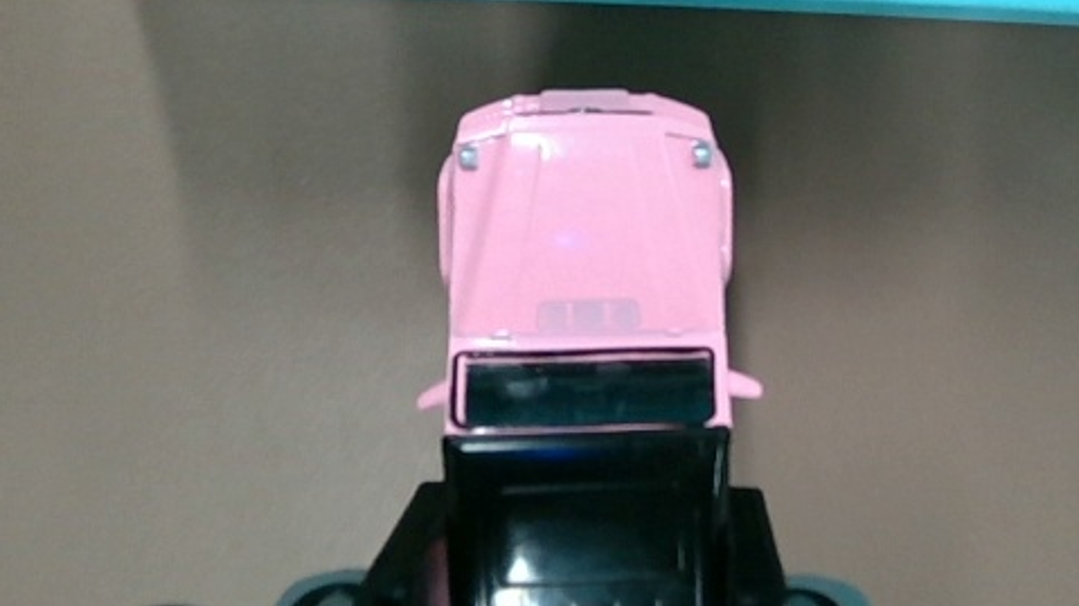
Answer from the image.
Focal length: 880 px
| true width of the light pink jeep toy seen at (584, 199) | 1.9 inches. |
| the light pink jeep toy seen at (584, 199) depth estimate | 5.7 inches. |
